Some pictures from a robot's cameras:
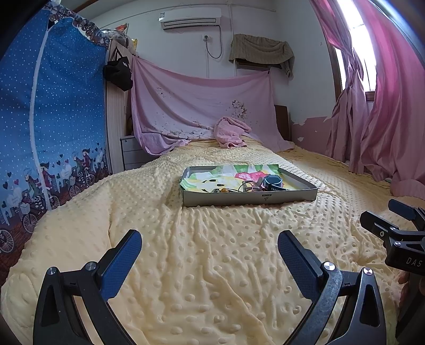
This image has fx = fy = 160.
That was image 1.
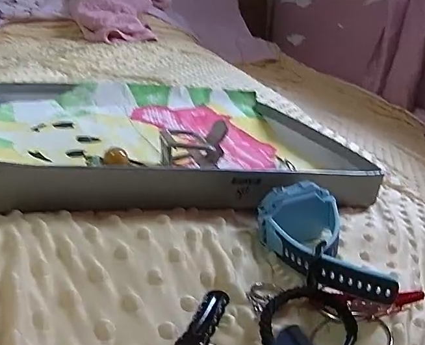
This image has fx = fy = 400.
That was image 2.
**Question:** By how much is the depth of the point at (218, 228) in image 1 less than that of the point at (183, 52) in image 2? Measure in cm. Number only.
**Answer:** 78.9

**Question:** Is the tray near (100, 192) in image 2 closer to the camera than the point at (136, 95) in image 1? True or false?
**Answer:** true

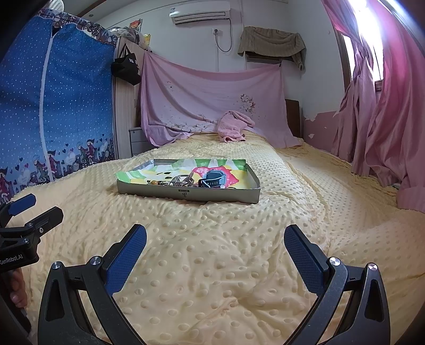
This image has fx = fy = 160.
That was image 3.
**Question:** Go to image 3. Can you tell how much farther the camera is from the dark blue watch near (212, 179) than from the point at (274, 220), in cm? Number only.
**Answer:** 11.6

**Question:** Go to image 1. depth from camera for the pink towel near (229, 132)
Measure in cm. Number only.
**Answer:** 137.1

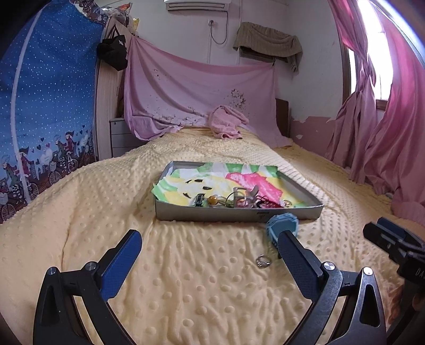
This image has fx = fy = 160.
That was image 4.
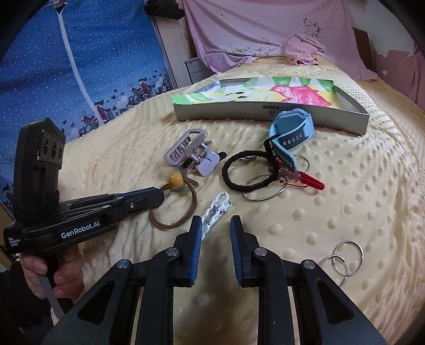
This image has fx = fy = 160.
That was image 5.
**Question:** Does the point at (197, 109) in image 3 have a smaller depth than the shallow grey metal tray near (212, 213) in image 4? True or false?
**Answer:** false

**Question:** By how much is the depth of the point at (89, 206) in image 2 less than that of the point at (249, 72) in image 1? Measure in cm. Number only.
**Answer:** 141.3

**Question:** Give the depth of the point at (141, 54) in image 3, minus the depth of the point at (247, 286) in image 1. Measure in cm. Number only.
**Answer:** 126.9

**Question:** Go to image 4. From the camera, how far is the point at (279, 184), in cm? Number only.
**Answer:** 46.3

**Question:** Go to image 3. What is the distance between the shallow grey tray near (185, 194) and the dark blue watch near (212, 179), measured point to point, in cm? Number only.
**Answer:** 8.0

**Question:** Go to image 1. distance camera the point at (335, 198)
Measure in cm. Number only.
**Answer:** 35.3

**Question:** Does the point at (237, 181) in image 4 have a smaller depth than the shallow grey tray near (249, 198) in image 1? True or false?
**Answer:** false

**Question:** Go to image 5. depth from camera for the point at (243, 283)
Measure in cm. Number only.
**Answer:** 6.3

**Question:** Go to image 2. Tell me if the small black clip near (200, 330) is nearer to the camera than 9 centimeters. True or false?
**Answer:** false

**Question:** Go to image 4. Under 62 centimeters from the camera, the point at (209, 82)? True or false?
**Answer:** false

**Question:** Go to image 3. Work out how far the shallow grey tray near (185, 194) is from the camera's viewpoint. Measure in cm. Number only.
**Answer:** 34.3

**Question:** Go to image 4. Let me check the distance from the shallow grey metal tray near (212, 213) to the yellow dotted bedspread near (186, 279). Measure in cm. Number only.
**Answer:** 11.5

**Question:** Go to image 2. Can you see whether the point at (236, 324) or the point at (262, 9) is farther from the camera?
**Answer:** point at (262, 9)

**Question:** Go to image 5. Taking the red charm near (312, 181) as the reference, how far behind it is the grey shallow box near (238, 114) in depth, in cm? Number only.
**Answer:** 11.8

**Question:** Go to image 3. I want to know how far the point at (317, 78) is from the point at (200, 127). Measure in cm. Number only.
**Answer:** 131.5

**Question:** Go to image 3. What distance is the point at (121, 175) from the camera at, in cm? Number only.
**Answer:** 38.0

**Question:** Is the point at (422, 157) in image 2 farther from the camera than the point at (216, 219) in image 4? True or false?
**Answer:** true

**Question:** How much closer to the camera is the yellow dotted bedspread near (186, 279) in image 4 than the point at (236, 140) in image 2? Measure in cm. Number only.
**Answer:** 28.5

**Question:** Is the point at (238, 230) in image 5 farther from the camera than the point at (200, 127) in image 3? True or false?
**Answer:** false

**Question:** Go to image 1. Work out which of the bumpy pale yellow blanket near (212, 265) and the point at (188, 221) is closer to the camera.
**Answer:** bumpy pale yellow blanket near (212, 265)

